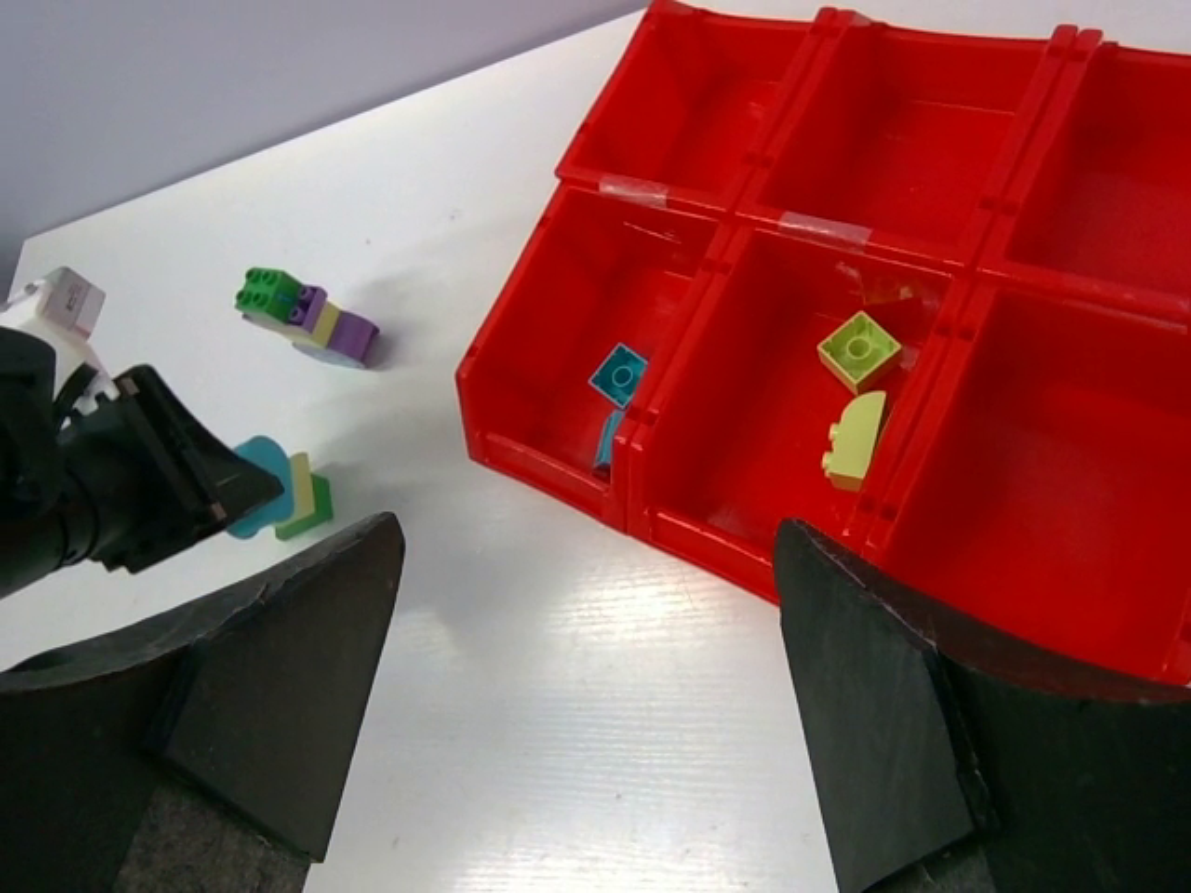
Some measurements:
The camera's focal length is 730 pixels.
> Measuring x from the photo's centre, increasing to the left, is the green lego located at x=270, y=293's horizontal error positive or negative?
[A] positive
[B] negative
[A] positive
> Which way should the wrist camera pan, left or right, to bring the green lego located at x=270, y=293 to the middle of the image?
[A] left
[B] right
[A] left
